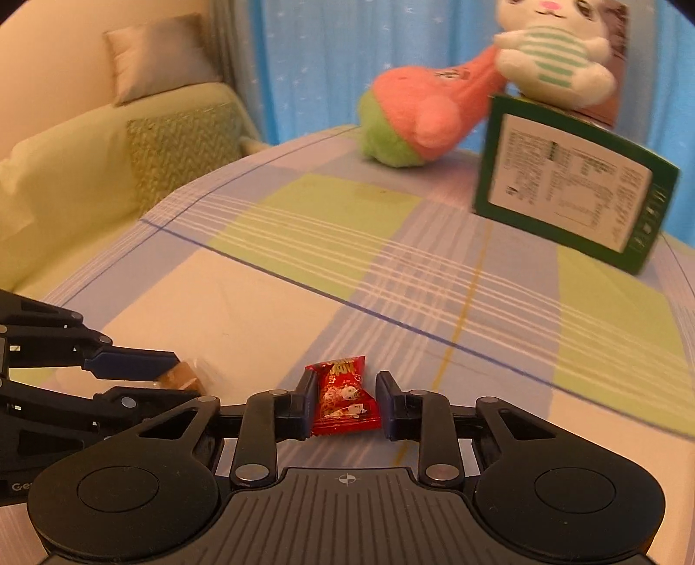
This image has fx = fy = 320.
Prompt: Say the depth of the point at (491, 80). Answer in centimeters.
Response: 31.2

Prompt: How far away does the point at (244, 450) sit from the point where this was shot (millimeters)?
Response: 64

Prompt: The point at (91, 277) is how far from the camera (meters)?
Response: 0.243

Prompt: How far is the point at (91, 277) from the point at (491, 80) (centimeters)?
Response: 50.4

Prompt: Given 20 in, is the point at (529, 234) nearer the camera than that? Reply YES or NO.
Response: YES

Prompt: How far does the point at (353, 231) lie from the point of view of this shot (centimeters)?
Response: 27.7

